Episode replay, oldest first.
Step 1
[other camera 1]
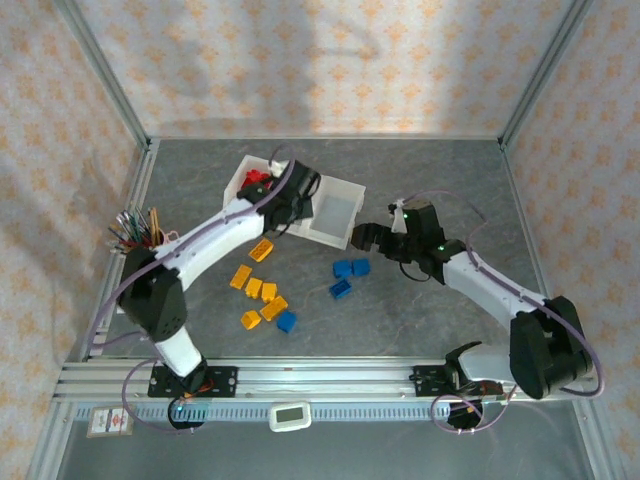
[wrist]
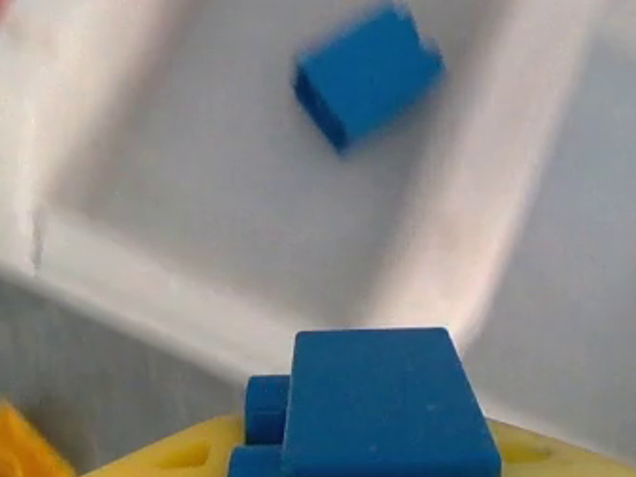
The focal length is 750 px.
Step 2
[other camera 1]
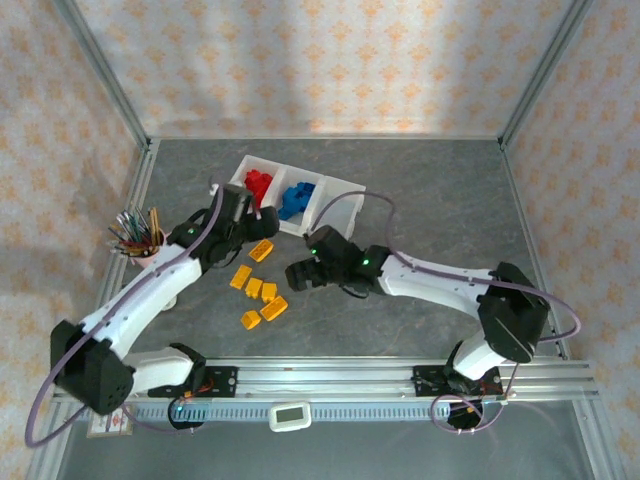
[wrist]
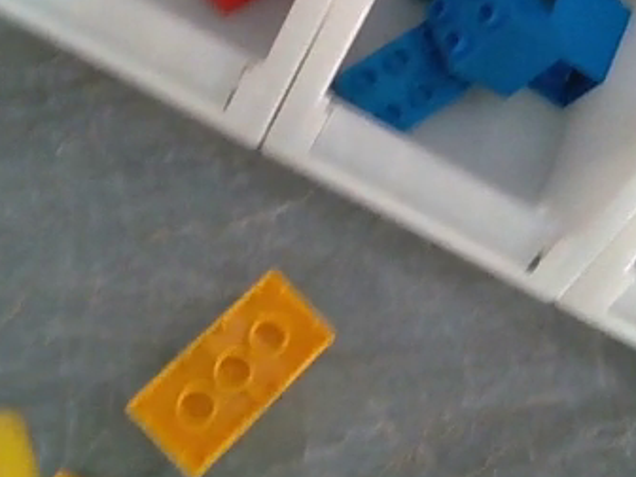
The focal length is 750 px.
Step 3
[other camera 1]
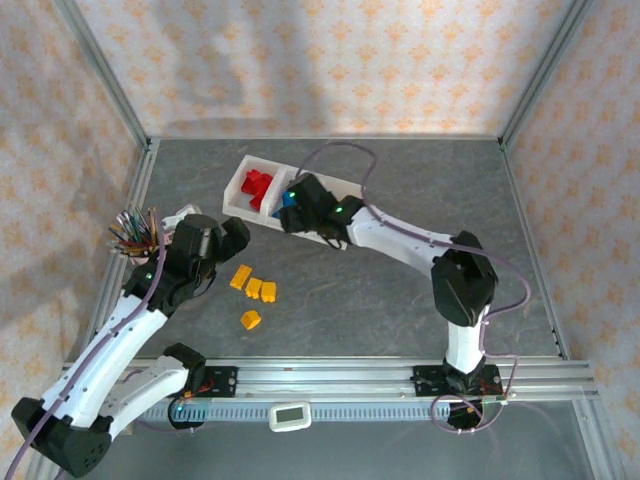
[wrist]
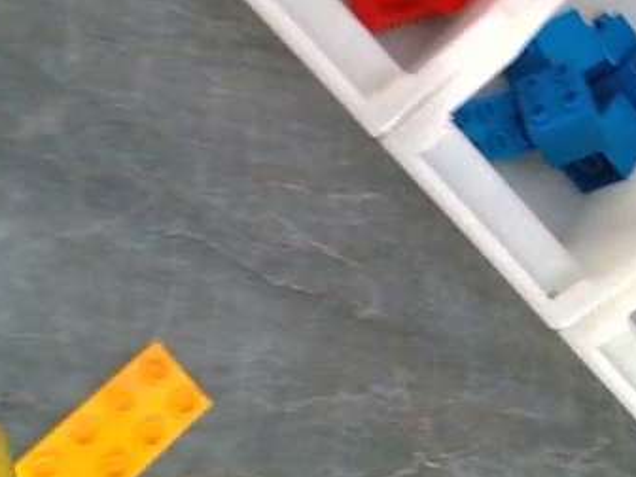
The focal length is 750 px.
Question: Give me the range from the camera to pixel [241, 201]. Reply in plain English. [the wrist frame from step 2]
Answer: The range from the camera to pixel [241, 201] is 0.28 meters.

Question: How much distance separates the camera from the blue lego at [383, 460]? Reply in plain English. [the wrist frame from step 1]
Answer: The distance between the lens and the blue lego at [383, 460] is 0.07 meters.

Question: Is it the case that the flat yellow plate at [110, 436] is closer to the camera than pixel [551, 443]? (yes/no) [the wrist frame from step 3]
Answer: yes

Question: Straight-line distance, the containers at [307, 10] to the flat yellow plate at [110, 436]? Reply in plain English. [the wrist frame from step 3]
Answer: The segment joining the containers at [307, 10] and the flat yellow plate at [110, 436] has a length of 0.18 meters.

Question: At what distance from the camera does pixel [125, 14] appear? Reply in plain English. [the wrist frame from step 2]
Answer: From the lens, pixel [125, 14] is about 0.24 meters away.

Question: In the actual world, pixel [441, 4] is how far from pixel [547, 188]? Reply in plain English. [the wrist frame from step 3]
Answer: The Euclidean distance from pixel [441, 4] to pixel [547, 188] measures 0.11 meters.

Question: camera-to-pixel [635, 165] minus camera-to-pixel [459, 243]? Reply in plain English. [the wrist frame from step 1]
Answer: The difference in camera distance, pixel [635, 165] minus pixel [459, 243], is 0.09 meters.

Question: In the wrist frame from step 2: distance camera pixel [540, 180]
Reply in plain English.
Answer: The distance between the lens and pixel [540, 180] is 0.31 meters.

